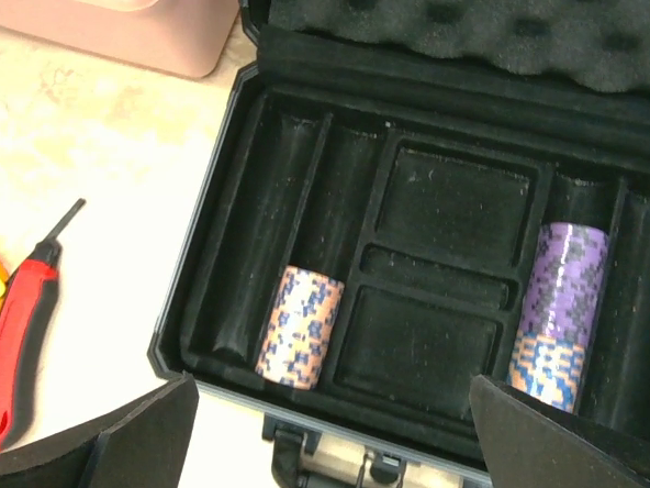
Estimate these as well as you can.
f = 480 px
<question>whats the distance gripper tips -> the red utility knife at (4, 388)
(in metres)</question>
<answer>Roughly 0.305m.</answer>
